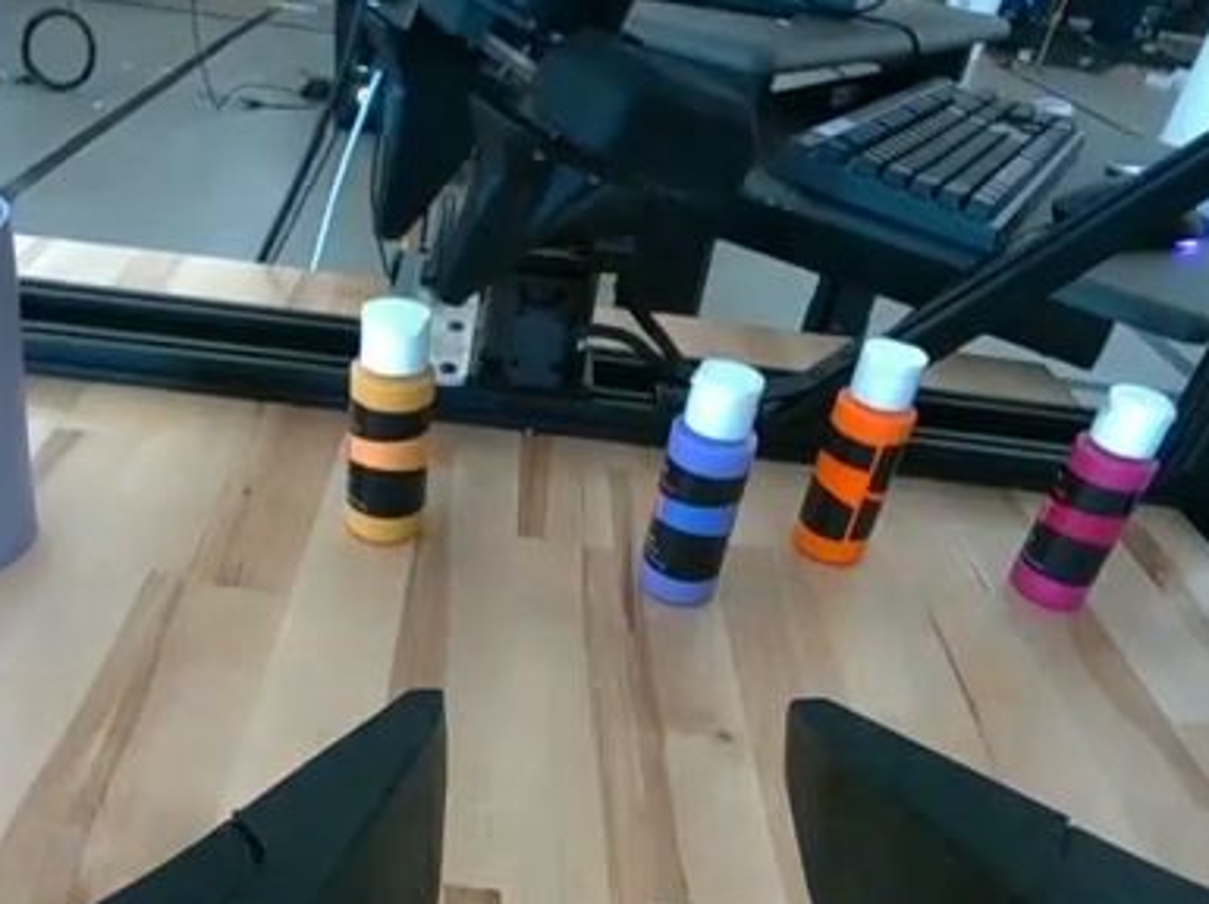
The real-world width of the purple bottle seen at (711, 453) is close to 0.030 meters.
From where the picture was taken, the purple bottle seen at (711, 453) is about 0.386 meters away.
